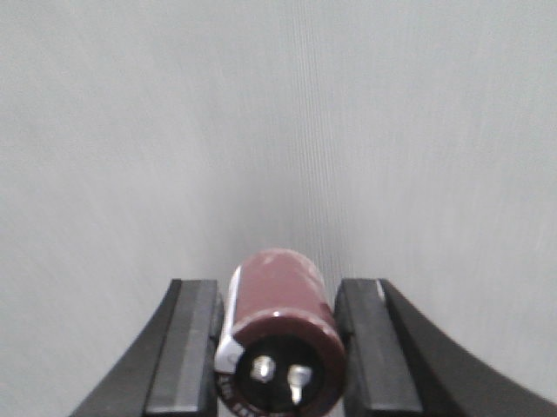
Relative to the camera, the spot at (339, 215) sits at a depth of 11.6 inches.
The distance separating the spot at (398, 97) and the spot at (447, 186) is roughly 3.0 inches.
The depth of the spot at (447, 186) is 11.7 inches.
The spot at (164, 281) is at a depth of 11.2 inches.
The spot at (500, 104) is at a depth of 12.6 inches.
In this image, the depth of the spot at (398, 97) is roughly 12.8 inches.
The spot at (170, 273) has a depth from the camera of 11.3 inches.
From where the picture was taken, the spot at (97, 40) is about 13.7 inches away.
